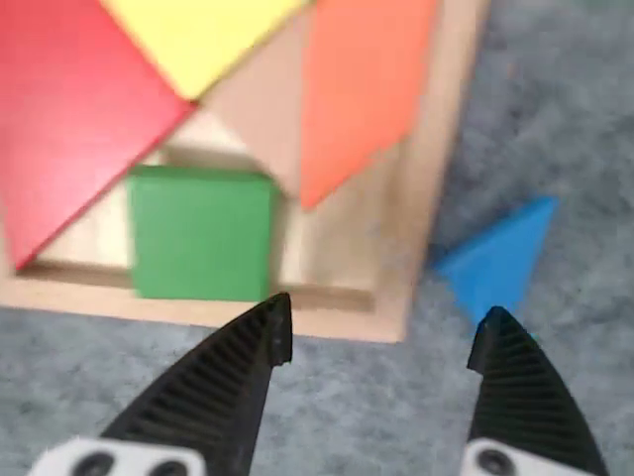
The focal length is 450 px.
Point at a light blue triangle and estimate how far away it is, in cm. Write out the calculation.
Location: (500, 262)
Edges: (491, 227), (527, 283)
Size in the image = sqrt((527 - 491)^2 + (283 - 227)^2) = 67 px
Real size ≈ 2.0 cm
Depth = focal length * real size / size in the image = 450 * 2.0 / 67 = 13.4 cm
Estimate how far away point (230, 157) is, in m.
0.123
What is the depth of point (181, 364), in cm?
9.4
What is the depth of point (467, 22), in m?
0.105
